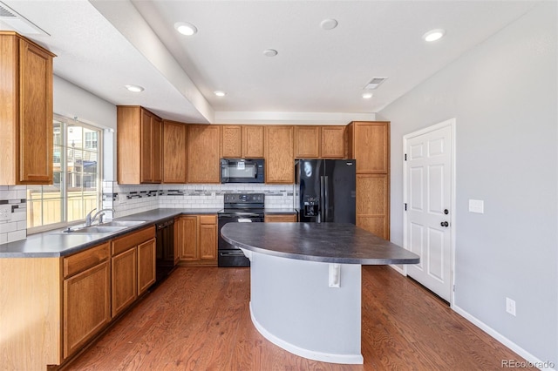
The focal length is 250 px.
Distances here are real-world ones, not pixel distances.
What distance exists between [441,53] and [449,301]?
2.61 m

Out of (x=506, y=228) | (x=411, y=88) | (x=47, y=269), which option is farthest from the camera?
(x=411, y=88)

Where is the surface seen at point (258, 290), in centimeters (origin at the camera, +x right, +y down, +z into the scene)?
(-19, 95, 226)

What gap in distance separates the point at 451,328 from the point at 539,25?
256cm

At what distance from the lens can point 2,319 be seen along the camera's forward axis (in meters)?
1.69

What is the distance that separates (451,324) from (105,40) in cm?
373

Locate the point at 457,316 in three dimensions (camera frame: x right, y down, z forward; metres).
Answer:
(1.80, 1.32, 2.52)

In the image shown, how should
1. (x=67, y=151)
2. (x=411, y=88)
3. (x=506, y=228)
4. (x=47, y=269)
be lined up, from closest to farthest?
(x=47, y=269), (x=506, y=228), (x=67, y=151), (x=411, y=88)

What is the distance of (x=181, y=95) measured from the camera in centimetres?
284

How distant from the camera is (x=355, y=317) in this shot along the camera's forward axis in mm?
1824

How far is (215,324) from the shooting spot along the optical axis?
2363 mm

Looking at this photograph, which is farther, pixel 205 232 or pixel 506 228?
pixel 205 232

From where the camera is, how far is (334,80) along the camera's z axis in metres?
3.13

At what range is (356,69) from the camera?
111 inches

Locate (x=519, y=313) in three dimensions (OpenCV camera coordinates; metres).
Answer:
(1.88, 1.00, 1.95)

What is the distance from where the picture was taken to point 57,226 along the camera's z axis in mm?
2482

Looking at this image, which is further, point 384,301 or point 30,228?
point 384,301

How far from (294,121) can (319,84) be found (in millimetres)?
1315

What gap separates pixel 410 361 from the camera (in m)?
1.87

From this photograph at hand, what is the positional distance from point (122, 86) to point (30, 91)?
0.90m

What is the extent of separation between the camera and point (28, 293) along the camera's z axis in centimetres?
170

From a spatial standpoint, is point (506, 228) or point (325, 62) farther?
point (325, 62)

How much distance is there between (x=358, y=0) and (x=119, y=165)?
3.25 metres
